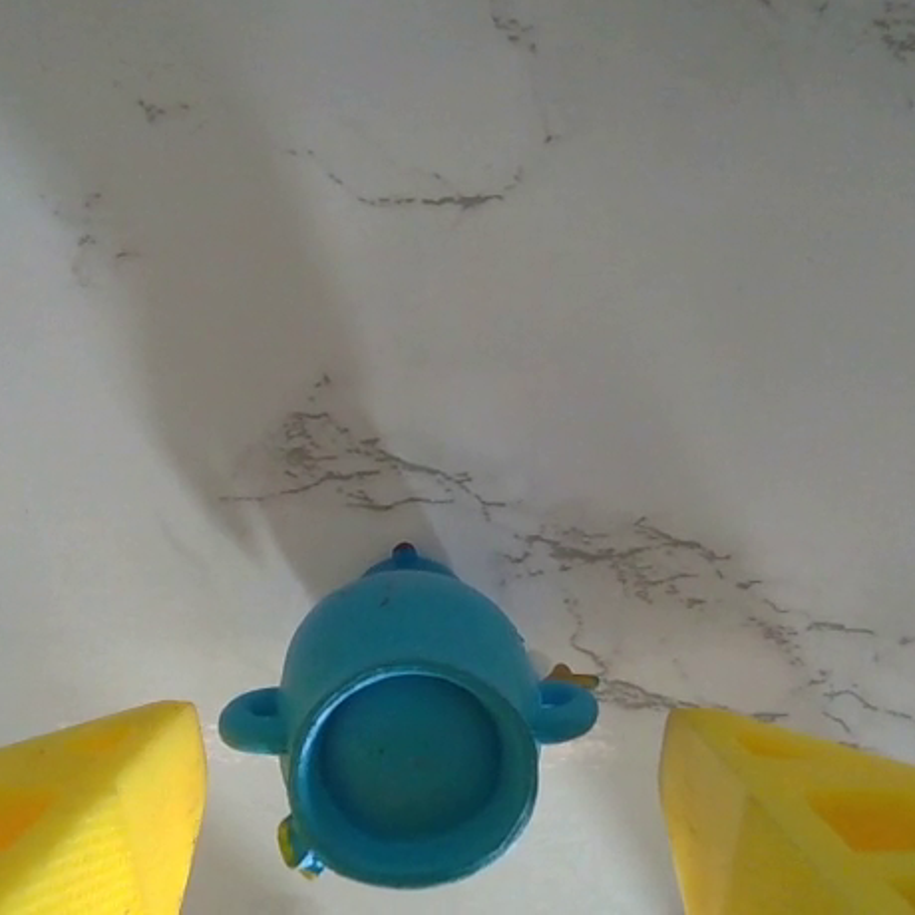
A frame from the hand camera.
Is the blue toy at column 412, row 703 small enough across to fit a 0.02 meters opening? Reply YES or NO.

NO

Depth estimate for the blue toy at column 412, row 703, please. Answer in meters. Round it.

about 0.07 meters

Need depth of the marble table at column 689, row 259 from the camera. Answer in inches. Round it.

about 4 inches

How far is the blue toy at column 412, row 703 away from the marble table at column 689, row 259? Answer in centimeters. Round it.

about 7 centimeters

